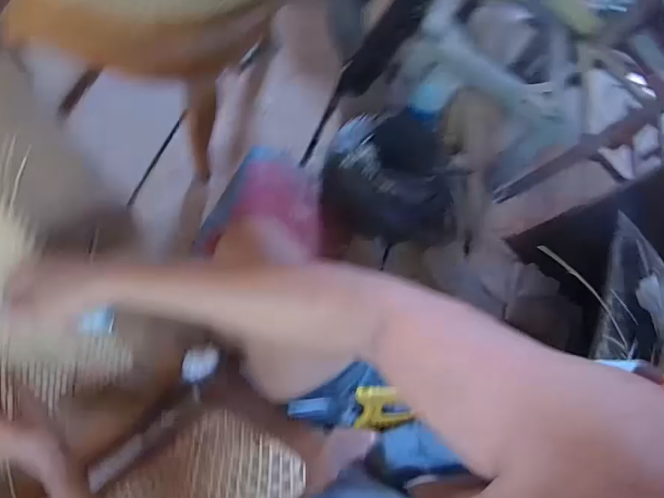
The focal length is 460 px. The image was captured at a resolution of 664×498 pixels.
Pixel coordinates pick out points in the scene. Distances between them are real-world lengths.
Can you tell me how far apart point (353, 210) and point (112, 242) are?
65.6cm

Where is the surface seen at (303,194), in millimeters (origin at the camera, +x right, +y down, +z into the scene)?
(-68, -131, 1103)

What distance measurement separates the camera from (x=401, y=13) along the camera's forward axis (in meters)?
0.956

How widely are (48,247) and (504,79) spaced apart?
1.092 metres

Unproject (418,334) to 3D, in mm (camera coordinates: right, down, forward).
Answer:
(58, 55, 297)

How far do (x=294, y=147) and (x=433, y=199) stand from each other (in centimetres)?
40.1

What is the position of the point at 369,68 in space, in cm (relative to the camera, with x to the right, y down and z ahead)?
(11.1, -45.2, 111.3)

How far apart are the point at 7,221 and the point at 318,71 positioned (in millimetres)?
1220

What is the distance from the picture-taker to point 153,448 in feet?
1.729

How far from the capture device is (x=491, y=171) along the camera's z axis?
117.5cm

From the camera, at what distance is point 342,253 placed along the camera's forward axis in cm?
113.3

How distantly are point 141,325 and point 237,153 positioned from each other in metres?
0.623

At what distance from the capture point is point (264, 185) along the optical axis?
1.063m

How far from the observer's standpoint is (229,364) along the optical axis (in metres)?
0.626

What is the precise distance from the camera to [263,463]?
0.474 m

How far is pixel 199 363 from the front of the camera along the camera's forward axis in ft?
1.978

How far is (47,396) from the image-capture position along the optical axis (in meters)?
0.467
